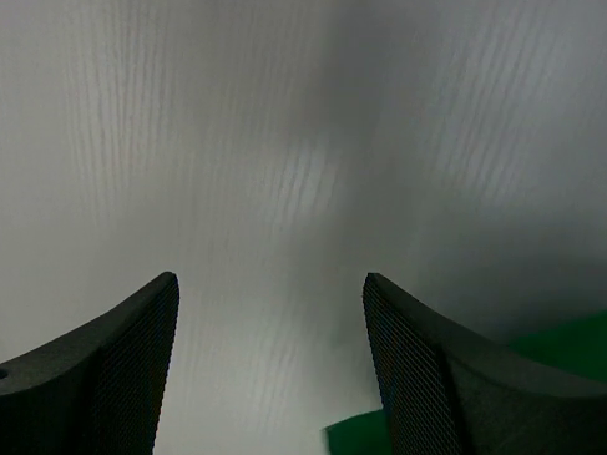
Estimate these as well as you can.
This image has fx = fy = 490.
<question>I'm wondering how far the surface at x=237, y=43 is from the surface at x=459, y=354. Tell me briefly.</question>
<answer>13.9 cm</answer>
<question>please estimate depth for the surface at x=49, y=95
Tell me briefly.</question>
<answer>Around 19.0 cm.</answer>
<question>Does the surface at x=167, y=107 fall at a range of less than 10 cm from the camera?</question>
<answer>no</answer>
